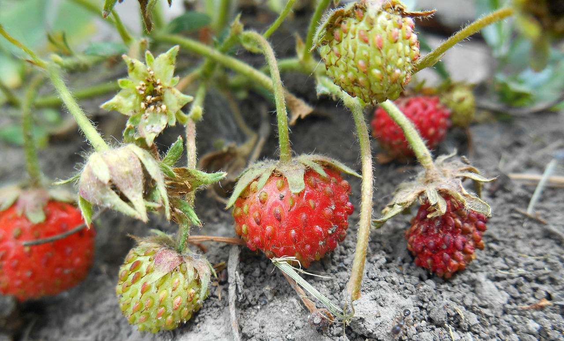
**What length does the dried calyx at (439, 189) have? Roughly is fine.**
about 2 centimetres

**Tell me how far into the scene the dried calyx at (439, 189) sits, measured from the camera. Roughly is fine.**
about 7 centimetres

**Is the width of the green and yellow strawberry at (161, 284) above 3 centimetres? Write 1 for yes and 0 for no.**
0

